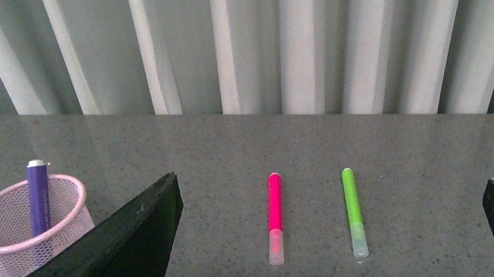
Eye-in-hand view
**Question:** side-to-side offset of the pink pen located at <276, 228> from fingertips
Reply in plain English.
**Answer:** My estimate is 3.2 centimetres left.

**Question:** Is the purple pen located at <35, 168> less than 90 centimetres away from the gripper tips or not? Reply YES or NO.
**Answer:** YES

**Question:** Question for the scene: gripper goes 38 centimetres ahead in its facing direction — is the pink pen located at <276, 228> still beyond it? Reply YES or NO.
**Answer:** NO

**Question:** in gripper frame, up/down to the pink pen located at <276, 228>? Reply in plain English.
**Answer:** Nudge it 26.0 centimetres down.

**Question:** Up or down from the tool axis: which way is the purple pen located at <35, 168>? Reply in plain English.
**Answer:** Move the gripper down.

